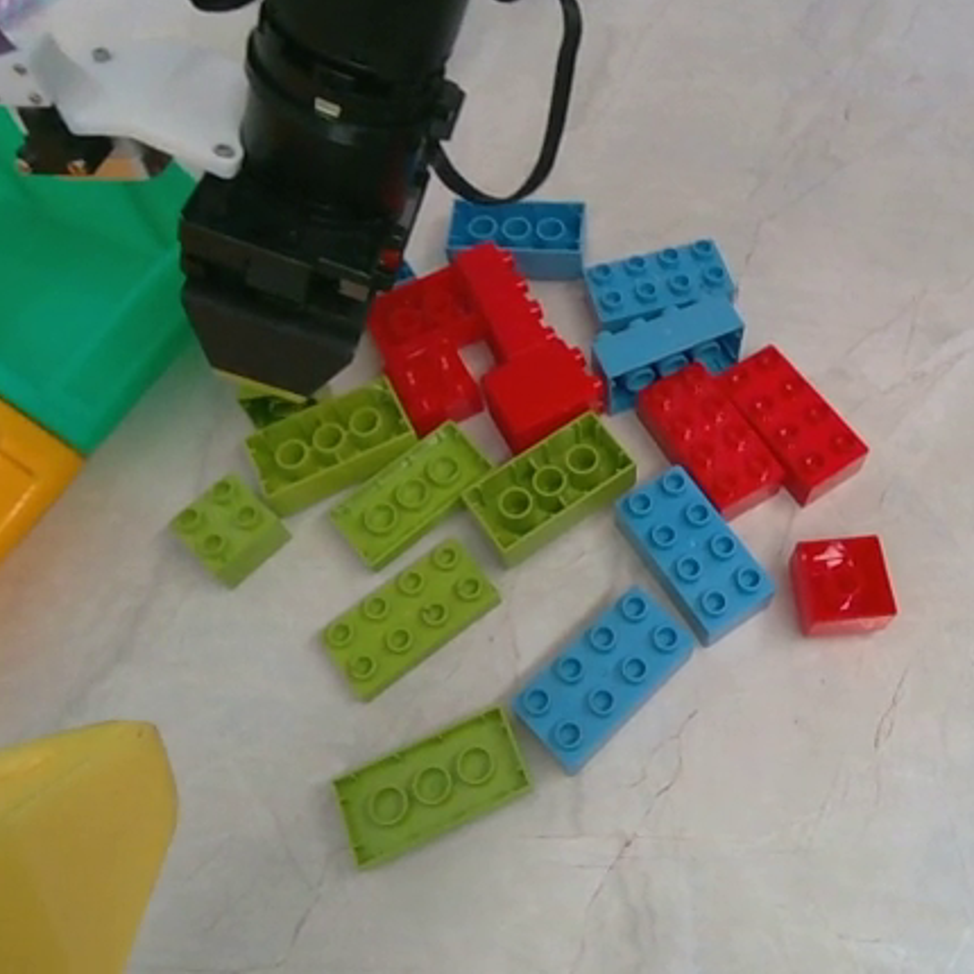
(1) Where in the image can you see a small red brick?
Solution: (x=841, y=583)
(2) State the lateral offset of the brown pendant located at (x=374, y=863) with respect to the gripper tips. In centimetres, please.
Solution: not in this picture
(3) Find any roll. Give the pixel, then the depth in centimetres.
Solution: not visible
